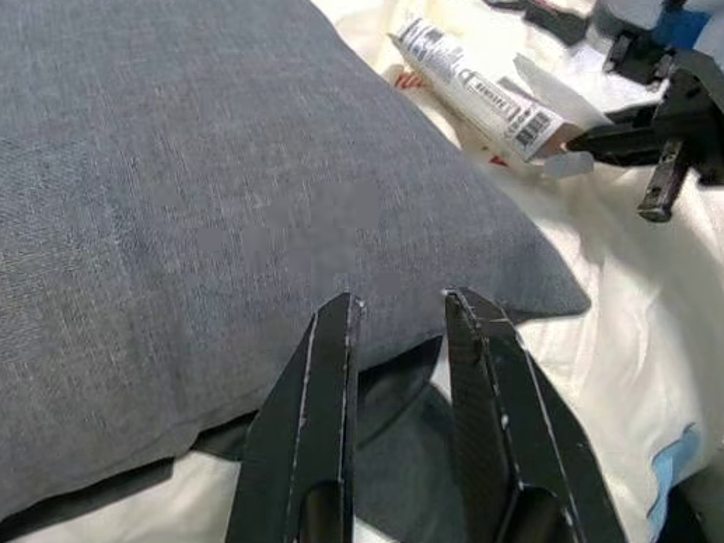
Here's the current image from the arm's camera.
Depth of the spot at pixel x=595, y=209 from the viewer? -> 33.9 centimeters
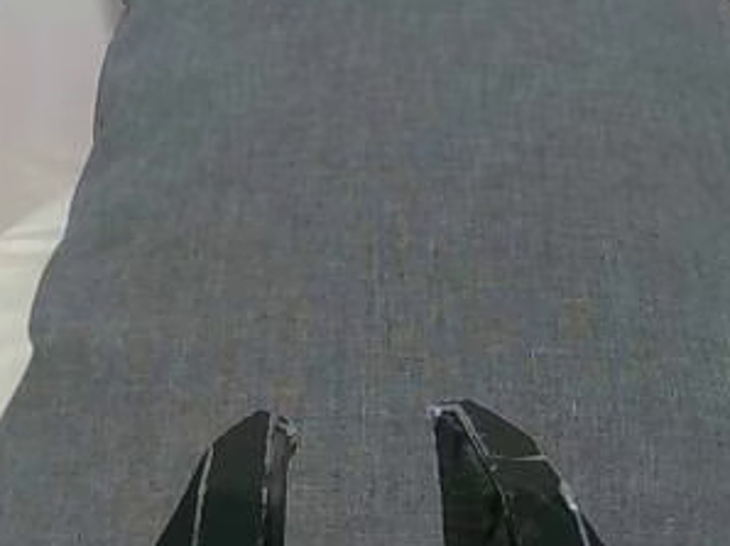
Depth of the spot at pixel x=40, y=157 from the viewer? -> 48.8 centimeters
